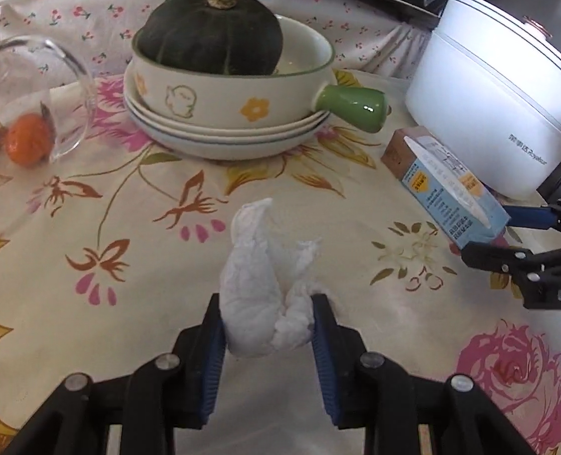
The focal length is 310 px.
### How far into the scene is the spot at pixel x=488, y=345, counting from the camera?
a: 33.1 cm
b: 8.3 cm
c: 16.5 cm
c: 16.5 cm

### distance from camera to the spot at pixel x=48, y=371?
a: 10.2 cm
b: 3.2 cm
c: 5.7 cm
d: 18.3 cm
a: 10.2 cm

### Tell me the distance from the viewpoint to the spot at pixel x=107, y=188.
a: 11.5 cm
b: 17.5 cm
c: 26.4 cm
b: 17.5 cm

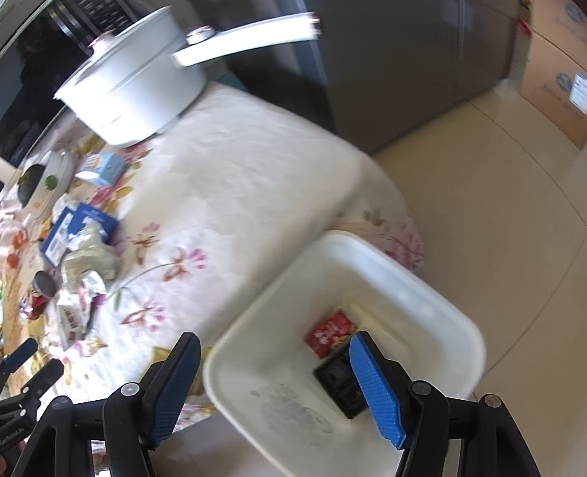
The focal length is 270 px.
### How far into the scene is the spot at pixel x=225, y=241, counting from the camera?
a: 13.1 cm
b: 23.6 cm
b: 23.6 cm

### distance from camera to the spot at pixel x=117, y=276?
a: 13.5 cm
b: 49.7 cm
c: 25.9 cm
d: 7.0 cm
c: 25.9 cm

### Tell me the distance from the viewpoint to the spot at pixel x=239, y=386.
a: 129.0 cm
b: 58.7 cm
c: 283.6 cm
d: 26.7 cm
d: 26.7 cm

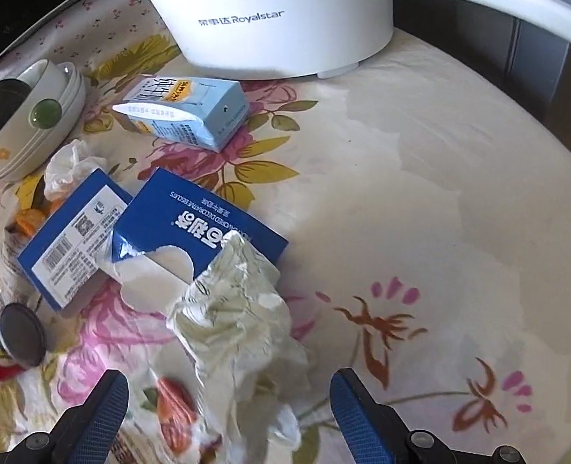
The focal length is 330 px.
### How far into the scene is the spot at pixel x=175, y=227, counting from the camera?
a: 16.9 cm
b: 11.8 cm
a: 16.9 cm

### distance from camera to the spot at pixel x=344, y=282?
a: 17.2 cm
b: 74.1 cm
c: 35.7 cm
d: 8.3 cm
a: 17.2 cm

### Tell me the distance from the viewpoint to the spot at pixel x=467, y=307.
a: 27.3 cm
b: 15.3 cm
b: 15.3 cm

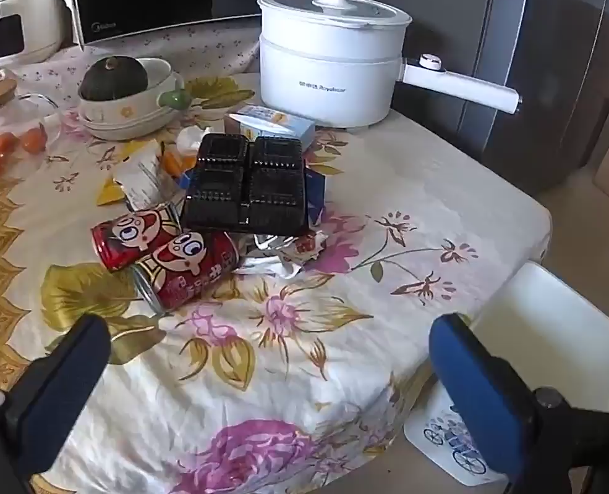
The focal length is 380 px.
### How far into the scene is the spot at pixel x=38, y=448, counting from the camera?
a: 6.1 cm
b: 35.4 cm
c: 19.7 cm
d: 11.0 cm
a: 6.1 cm

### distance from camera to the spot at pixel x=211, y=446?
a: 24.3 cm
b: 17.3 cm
a: 24.3 cm

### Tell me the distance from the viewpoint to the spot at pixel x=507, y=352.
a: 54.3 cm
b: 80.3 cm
a: 54.3 cm

